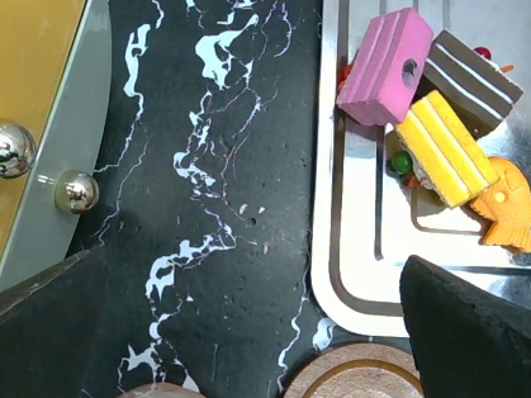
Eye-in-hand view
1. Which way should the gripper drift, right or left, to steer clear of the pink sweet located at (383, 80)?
left
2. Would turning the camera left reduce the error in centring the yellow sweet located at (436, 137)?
no
